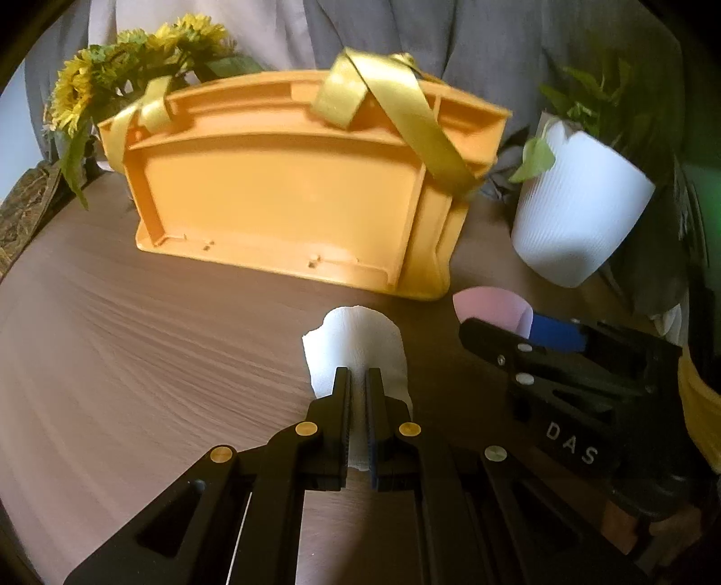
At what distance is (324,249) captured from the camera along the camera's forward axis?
7.61 inches

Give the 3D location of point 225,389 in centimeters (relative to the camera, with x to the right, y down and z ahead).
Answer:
(-7.8, 4.9, 14.5)

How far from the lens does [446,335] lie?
7.27 inches

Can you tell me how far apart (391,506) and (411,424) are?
0.074 meters

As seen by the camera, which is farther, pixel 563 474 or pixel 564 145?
pixel 564 145

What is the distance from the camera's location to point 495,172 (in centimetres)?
32.2

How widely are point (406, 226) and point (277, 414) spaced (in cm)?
13.0

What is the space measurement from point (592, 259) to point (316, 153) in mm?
268

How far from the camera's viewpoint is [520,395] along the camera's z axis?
0.074 meters

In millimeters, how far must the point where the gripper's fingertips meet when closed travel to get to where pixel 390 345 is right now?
23

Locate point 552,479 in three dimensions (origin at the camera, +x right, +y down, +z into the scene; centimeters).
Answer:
(12.6, 11.1, 11.8)

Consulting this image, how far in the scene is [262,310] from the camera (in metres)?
0.185

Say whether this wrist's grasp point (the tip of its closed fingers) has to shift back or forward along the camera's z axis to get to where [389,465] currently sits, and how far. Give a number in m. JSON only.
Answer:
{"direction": "back", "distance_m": 0.065}

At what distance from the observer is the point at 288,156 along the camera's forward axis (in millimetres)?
137

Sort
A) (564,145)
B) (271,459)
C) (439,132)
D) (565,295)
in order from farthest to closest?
(565,295)
(564,145)
(439,132)
(271,459)

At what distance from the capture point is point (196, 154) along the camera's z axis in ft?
0.458

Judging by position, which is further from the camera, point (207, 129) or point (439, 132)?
point (207, 129)

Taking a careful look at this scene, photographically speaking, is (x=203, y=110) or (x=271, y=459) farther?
(x=203, y=110)

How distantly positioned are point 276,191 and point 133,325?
5.99 inches

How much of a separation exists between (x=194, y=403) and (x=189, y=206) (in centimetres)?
14.7

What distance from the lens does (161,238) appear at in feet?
0.659

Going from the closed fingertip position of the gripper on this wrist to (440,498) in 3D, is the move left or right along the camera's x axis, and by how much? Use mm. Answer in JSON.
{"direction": "right", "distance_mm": 19}

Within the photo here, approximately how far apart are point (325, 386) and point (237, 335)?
0.268 ft

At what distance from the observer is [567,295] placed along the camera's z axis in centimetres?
23.0

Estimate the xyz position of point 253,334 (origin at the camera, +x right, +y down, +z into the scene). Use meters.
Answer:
(-0.068, 0.018, 0.172)

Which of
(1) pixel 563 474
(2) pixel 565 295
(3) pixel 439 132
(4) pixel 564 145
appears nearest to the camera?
(3) pixel 439 132

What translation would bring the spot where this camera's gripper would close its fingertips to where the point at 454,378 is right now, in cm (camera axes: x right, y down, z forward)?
(6.1, 1.1, 3.3)
